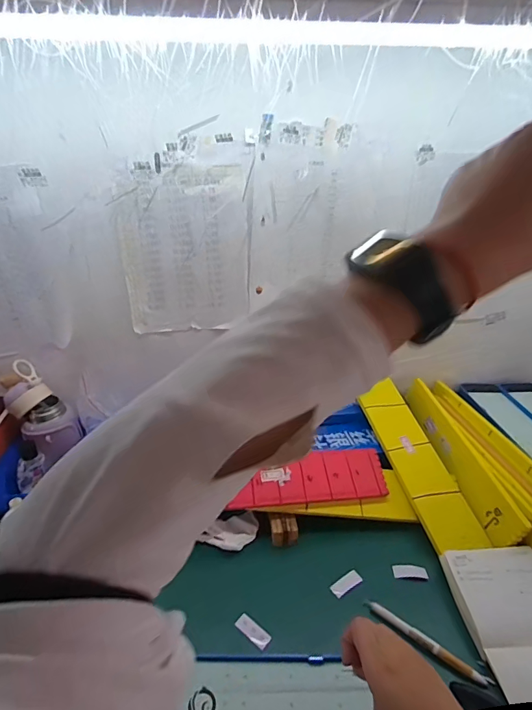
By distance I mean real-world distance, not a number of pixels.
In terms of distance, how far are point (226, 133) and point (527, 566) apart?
75.2 cm

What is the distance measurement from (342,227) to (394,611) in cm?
59.9

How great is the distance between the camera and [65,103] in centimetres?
57.2

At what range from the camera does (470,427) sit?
74.4cm

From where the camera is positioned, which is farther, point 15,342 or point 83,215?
point 15,342

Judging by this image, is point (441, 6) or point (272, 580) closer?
point (441, 6)

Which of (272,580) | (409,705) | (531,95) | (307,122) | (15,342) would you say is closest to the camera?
(409,705)

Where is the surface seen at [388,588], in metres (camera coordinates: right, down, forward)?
(0.169, 0.323, 0.560)

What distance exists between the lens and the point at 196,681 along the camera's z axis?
1.494 feet

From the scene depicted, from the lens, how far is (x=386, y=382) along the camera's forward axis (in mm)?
810

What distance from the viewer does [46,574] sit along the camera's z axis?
0.15m

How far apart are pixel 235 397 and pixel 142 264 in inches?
23.08

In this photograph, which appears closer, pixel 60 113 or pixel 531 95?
pixel 531 95

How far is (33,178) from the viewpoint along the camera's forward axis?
611 mm

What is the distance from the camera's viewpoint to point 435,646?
48.1 centimetres

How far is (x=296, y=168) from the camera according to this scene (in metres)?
0.67

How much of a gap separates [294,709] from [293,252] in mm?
634

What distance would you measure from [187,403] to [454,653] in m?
0.54

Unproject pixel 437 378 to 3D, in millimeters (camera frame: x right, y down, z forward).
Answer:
(390, 52, 923)

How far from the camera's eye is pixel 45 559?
0.506ft

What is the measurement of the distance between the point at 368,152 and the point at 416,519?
601 millimetres

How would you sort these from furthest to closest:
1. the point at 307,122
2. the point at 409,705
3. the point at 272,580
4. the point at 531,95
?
the point at 307,122
the point at 272,580
the point at 531,95
the point at 409,705

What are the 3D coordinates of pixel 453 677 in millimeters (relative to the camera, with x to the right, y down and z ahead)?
(211, 363, 457)
